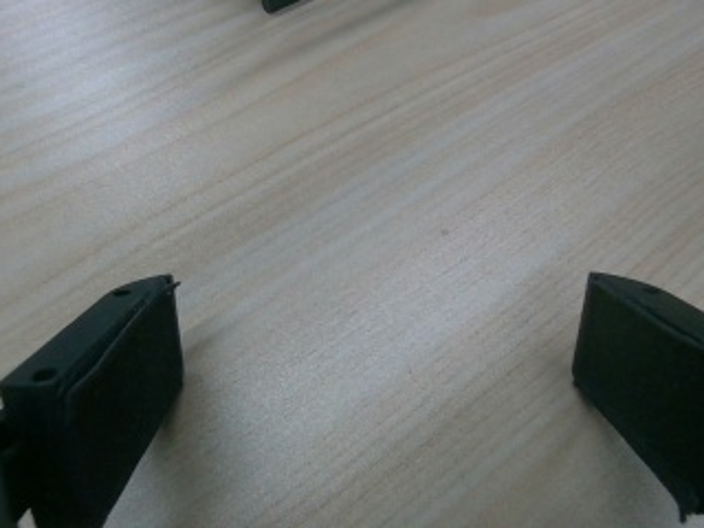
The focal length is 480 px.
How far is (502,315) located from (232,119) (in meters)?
0.091

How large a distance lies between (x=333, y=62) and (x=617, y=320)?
11.2 cm

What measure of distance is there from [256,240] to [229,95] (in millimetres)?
52

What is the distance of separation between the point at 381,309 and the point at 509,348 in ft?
0.096

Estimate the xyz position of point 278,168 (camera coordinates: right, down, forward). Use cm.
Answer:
(-2.0, -2.6, 12.9)

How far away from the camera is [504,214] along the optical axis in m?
0.123

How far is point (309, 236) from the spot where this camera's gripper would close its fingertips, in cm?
2.3

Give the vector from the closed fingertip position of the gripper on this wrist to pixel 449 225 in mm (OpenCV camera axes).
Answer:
(18, -17, 7)

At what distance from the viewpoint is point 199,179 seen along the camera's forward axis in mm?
126

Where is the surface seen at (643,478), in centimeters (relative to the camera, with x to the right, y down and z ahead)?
(5.7, 4.2, 9.3)

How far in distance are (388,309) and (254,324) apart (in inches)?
1.20

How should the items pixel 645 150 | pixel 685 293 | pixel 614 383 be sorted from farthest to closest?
pixel 645 150 → pixel 685 293 → pixel 614 383

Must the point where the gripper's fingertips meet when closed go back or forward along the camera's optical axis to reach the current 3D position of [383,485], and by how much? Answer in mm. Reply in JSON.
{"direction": "back", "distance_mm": 22}

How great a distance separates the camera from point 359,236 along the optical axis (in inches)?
4.67

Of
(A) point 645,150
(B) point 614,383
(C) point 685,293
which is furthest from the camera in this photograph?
(A) point 645,150

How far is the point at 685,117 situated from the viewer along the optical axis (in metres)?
0.141

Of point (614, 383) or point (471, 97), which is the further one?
point (471, 97)

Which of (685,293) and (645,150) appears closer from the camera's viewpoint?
(685,293)

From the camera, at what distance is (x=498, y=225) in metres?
0.121

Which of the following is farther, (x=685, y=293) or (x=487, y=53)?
(x=487, y=53)

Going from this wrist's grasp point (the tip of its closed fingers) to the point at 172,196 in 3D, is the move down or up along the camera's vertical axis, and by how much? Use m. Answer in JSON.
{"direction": "up", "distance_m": 0.025}

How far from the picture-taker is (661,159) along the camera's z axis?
0.436 feet

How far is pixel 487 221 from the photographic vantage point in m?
0.122

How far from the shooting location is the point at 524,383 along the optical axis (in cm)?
10.2

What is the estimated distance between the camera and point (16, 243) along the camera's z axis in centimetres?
11.6

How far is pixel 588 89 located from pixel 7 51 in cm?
18.3

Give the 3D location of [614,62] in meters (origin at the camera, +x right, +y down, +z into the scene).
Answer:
(0.083, -0.064, 0.152)
